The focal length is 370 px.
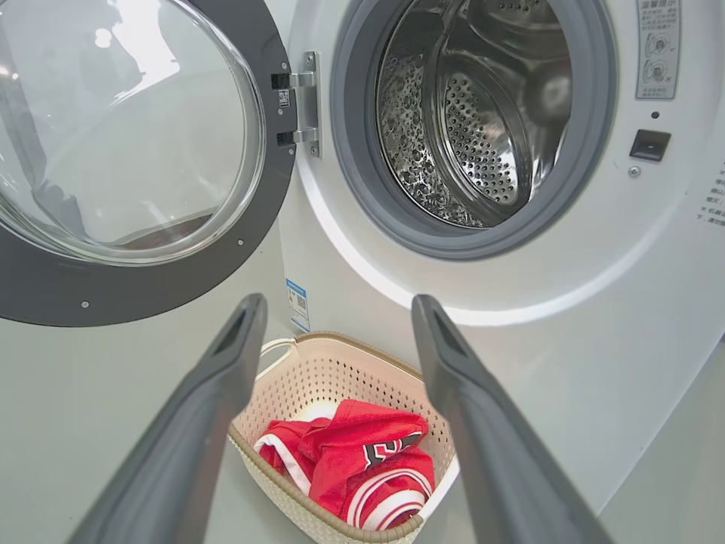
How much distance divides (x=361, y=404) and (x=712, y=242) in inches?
15.31

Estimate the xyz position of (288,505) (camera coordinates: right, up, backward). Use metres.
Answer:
(-0.084, -0.266, -0.403)

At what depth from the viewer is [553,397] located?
1.349ft

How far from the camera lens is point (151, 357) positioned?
2.340 ft

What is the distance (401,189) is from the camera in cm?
57.0

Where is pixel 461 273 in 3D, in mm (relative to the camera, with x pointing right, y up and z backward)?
(115, -1, -455)

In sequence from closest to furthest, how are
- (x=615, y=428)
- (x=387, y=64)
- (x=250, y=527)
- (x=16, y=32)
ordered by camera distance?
(x=16, y=32)
(x=615, y=428)
(x=250, y=527)
(x=387, y=64)

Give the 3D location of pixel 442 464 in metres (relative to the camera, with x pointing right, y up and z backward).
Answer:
(0.100, -0.242, -0.467)

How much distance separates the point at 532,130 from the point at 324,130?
15.29 inches

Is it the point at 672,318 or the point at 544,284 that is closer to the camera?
the point at 672,318

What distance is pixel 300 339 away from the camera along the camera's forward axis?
1.826 ft

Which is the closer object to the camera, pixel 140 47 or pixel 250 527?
pixel 140 47

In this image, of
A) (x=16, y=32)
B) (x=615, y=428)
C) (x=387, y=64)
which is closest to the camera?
(x=16, y=32)

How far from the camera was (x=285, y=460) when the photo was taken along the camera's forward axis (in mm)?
460

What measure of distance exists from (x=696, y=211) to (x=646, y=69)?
0.11 metres

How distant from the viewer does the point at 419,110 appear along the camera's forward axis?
31.13 inches

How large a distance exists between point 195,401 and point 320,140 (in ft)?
1.69

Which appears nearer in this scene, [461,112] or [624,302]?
[624,302]

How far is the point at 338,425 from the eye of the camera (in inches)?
18.10

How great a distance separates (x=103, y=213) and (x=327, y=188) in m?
0.30

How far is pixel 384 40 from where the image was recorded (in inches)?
19.29

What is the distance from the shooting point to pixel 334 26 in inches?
18.24

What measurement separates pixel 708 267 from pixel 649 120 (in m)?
0.12
